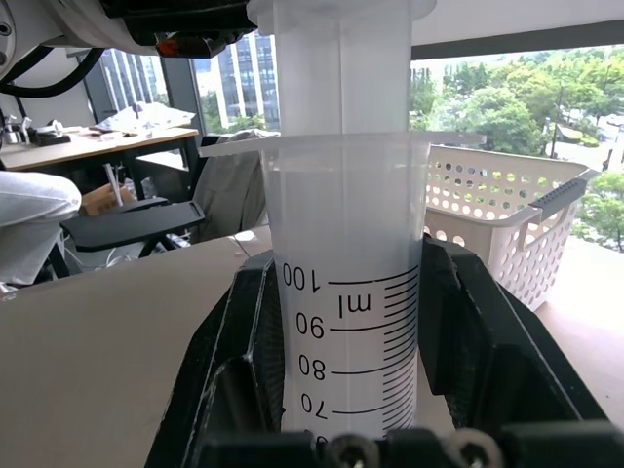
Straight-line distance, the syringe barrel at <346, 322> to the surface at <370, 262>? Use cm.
That's roughly 1.4 cm.
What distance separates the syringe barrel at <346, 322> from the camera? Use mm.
Roughly 79 mm from the viewpoint.
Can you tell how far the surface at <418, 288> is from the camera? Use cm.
Around 8.4 cm.
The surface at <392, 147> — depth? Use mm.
Somewhere near 72 mm.
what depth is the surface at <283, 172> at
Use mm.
Looks like 77 mm.
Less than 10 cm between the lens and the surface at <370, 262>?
Yes.
